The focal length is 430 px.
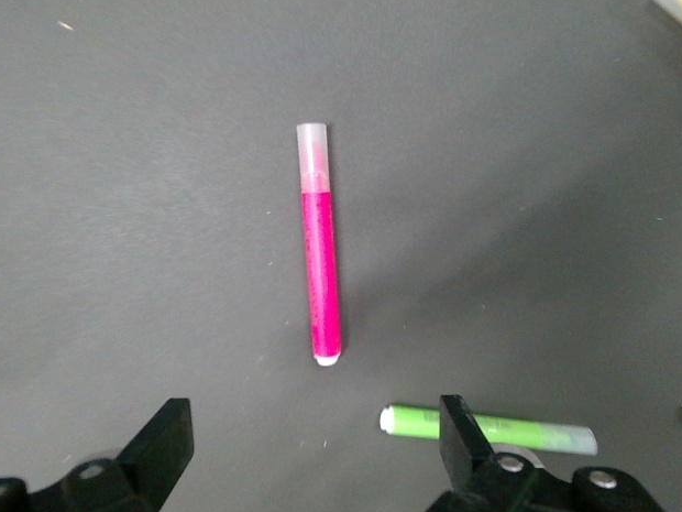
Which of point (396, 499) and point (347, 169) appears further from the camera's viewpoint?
point (396, 499)

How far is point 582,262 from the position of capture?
251mm

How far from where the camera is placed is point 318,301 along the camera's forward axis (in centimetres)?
24.1

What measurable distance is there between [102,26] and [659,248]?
334 mm

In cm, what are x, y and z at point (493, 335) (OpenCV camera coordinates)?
(9.2, 4.8, 25.7)

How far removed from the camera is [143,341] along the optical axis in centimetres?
25.2

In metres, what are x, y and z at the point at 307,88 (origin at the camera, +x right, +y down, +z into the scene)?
(-0.018, -0.090, 0.230)

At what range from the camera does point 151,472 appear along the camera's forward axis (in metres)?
0.119

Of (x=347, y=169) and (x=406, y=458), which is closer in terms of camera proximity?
(x=347, y=169)

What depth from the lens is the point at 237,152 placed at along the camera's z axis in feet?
0.770

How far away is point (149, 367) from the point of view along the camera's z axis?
0.254 metres

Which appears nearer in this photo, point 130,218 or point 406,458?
point 130,218

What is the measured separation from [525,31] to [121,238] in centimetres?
24.9

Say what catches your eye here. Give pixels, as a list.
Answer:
- light-green marker (486, 429)

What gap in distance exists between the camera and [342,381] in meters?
0.259

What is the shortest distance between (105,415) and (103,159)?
0.154 m

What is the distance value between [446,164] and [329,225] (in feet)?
0.242

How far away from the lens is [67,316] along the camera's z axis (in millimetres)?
248
